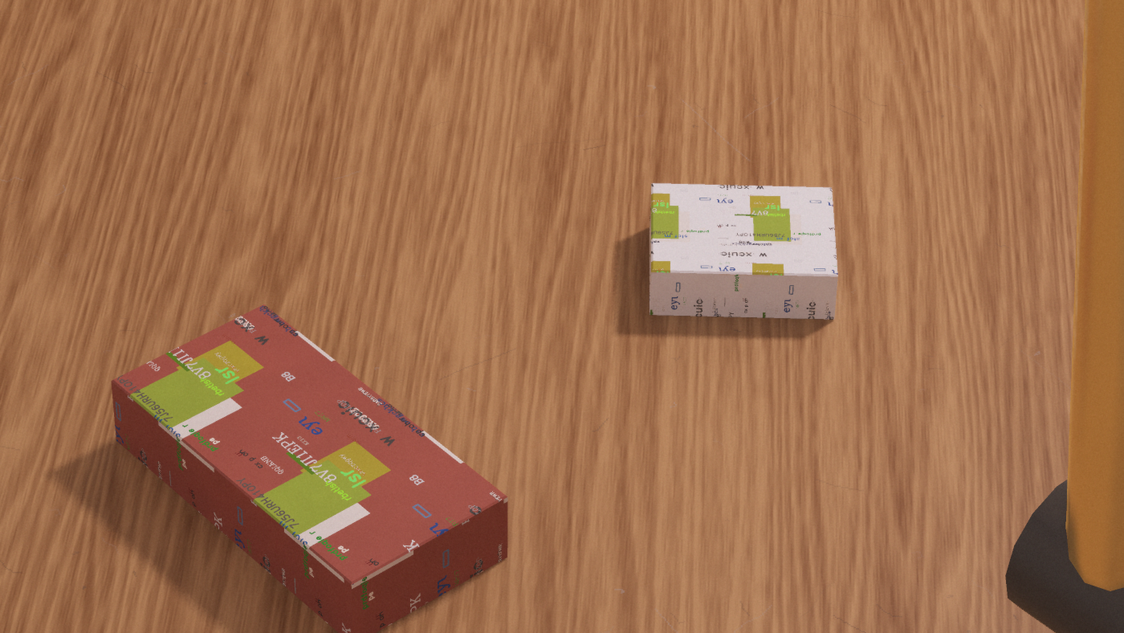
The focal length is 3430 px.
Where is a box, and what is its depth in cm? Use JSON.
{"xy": [742, 251], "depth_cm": 166.1}
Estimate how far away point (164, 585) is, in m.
1.51
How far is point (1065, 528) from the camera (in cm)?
126.5
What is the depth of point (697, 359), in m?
1.64
